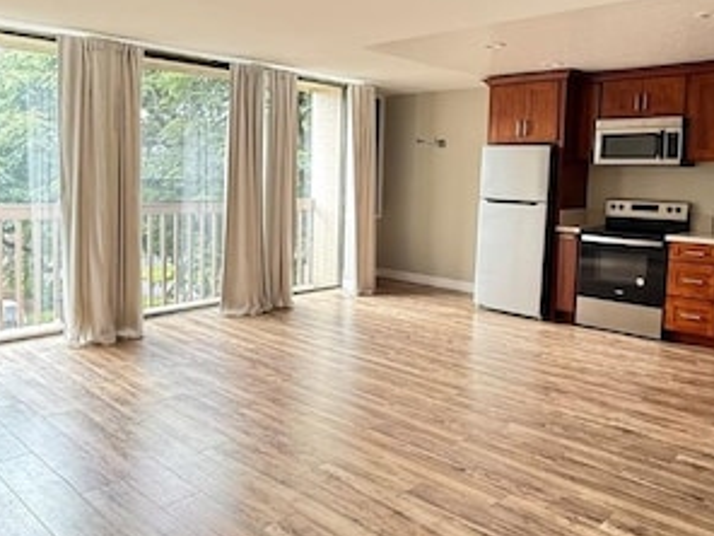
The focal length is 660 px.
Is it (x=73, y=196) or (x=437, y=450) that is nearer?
(x=437, y=450)

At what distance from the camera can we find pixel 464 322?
5839 millimetres

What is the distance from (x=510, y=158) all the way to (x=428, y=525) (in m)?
4.17

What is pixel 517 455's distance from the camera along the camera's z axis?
3144mm

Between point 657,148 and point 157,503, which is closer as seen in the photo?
point 157,503

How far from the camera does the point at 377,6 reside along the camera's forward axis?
3.56 meters

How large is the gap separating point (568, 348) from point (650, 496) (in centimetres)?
232

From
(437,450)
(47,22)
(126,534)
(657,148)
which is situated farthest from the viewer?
(657,148)

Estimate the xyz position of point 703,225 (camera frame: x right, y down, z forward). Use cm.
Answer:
(292, -37, 556)

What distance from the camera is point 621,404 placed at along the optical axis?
3862 mm

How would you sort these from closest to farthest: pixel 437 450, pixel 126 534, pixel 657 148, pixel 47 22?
pixel 126 534, pixel 437 450, pixel 47 22, pixel 657 148

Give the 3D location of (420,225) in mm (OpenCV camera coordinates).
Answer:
(751, -516, 7716)

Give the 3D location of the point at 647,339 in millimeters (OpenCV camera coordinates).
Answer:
(2350, 557, 5403)

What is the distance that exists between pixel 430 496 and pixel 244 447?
917 mm

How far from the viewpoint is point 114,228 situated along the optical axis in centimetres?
488

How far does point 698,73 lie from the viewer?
16.9ft

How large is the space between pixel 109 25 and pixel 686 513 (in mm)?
4180

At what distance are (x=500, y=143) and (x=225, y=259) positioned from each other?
9.09ft

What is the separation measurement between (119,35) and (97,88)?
408mm

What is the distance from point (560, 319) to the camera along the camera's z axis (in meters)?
6.03

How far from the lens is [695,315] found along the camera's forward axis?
5132mm

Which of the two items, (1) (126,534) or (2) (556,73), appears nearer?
(1) (126,534)

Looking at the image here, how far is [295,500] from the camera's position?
2.67 meters
